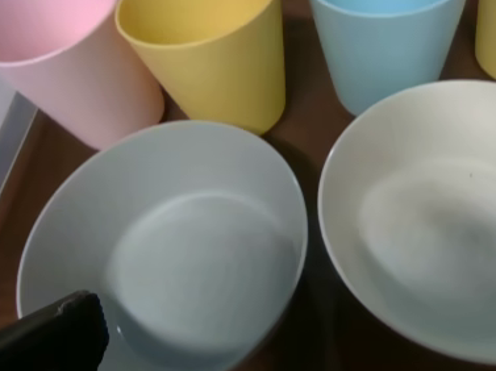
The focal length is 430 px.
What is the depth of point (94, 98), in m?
0.219
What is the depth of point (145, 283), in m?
0.212
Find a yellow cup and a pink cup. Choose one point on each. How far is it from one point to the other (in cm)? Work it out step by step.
Yellow cup: at (199, 24), depth ≈ 24.4 cm
Pink cup: at (45, 38), depth ≈ 24.3 cm
Gap across the image ≈ 8.9 cm
Depth gap = 24.4 − 24.3 = 0.1 cm
Distance = √(gap across the image² + depth gap²) = √(8.9² + 0.1²) = 8.9 cm
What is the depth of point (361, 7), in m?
0.246
